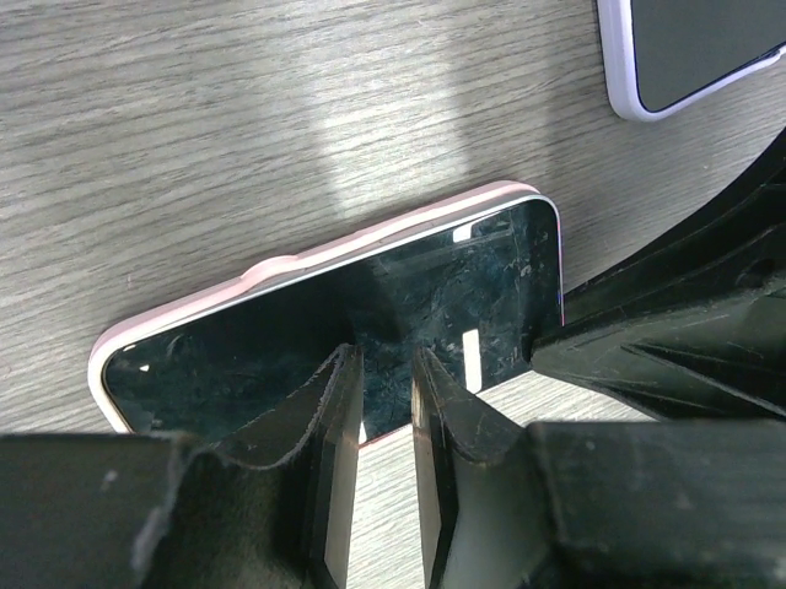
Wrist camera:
tool tip to the pink phone case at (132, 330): 7.1 cm
